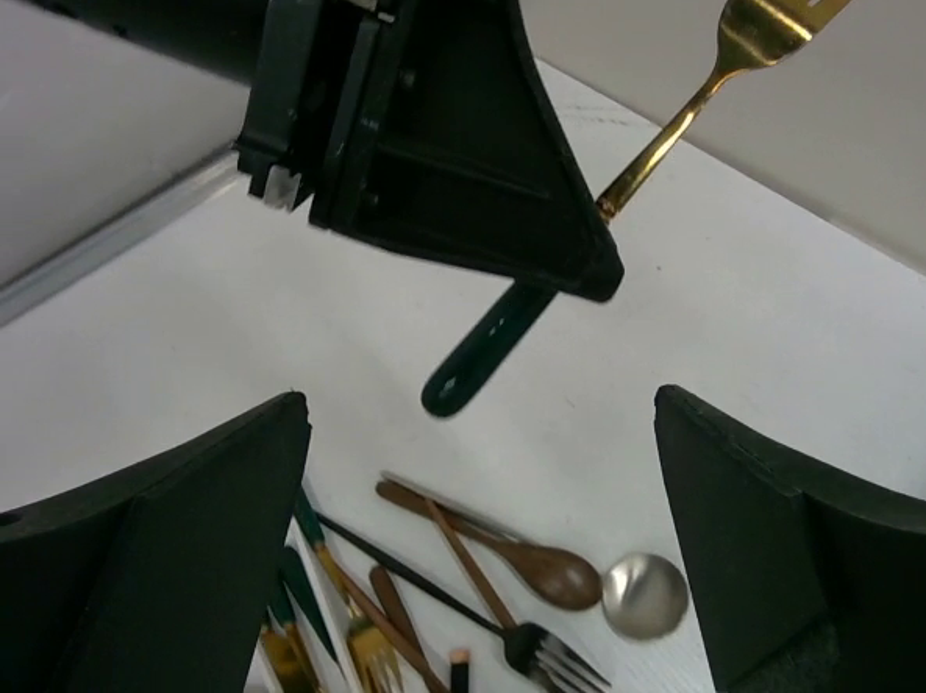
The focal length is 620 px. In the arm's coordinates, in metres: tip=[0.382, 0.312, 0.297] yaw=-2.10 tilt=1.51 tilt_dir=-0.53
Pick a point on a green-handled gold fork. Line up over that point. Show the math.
Green-handled gold fork: pixel (783, 5)
Where the gripper would land: (522, 620)
Offset right in the image ≈ 0.083 m
Offset up in the image ≈ 0.087 m
Image right, in the arm's axes = (cos(yaw), sin(yaw)) = (cos(-2.10), sin(-2.10)) = (-0.505, -0.863)
Image up, in the arm's axes = (-sin(yaw), cos(yaw)) = (0.863, -0.505)
Move = offset right × image right + offset up × image up = 0.083 × (-0.505, -0.863) + 0.087 × (0.863, -0.505) = (0.033, -0.116) m
Target = tip + move = (0.382, 0.312) + (0.033, -0.116) = (0.415, 0.196) m
Distance to move = √(0.033² + (-0.116)²) = 0.121 m
Lined up before the move (within 0.02 m)? 0.121 ≥ 0.02, so no
